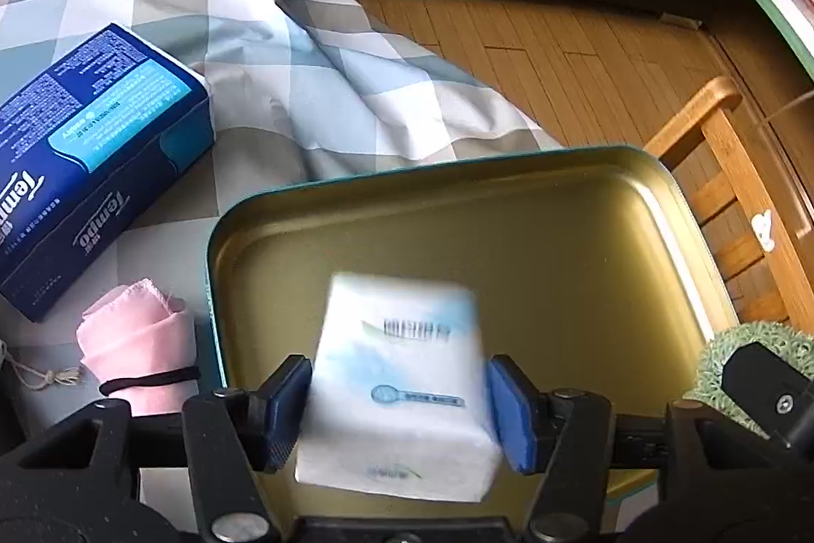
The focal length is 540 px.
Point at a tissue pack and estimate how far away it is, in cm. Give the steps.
Location: (399, 419)
Endpoints: (313, 376), (488, 399)
Size in pixels = √((488 − 313)² + (399 − 376)²) = 177 px
True size ≈ 4.3 cm
Depth = focal length × true size / size in pixels = 540 × 4.3 / 177 = 13.1 cm
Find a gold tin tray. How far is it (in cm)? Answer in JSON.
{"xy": [581, 251], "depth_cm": 33.6}
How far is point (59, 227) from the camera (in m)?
0.230
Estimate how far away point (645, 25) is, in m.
1.210
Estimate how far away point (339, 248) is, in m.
0.306
